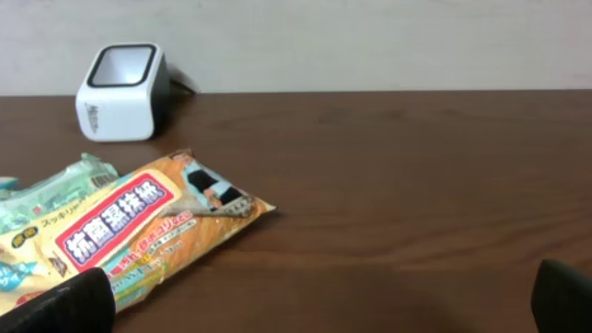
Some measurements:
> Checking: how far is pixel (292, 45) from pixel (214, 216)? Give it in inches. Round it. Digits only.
13
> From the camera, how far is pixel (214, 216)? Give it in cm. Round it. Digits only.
32
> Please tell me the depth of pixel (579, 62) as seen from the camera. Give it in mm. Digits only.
559
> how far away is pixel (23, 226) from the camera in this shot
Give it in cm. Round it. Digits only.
32
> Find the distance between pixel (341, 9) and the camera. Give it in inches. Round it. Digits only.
21
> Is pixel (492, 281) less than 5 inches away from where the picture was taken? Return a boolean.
false
